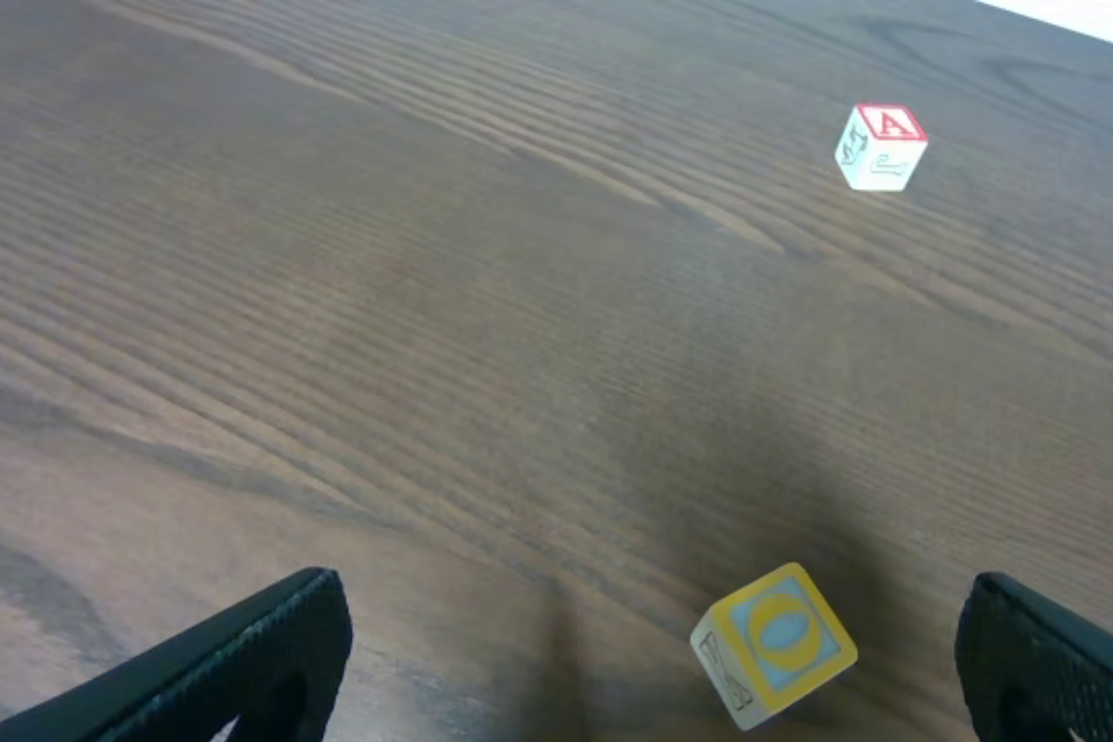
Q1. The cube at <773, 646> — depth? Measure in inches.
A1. 6.7 in from the camera.

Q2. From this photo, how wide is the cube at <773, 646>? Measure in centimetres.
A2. Looks like 3.8 cm.

